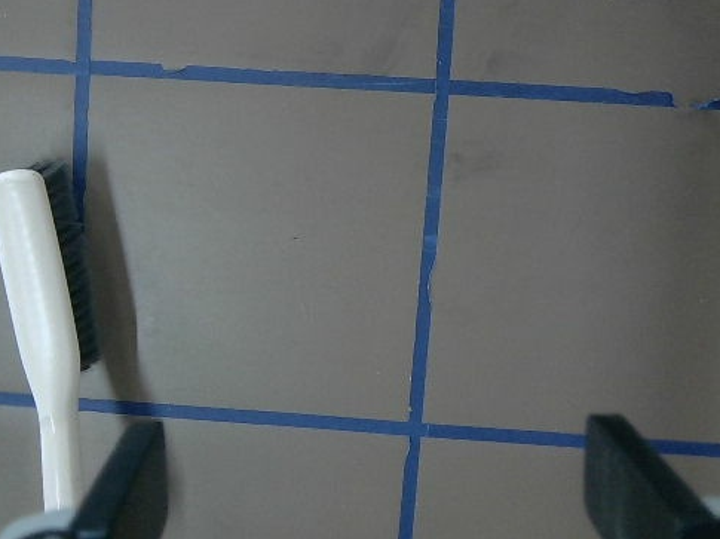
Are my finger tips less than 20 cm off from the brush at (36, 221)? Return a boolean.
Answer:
false
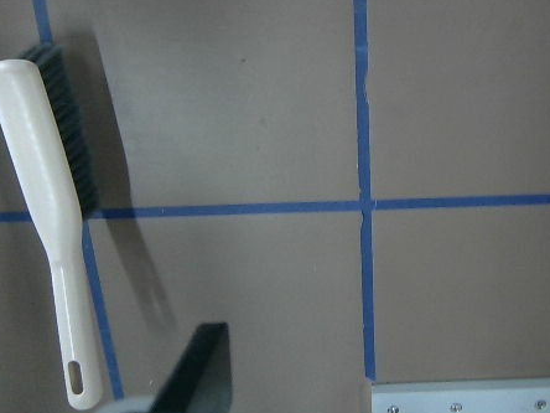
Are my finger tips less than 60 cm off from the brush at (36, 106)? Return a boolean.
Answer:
true
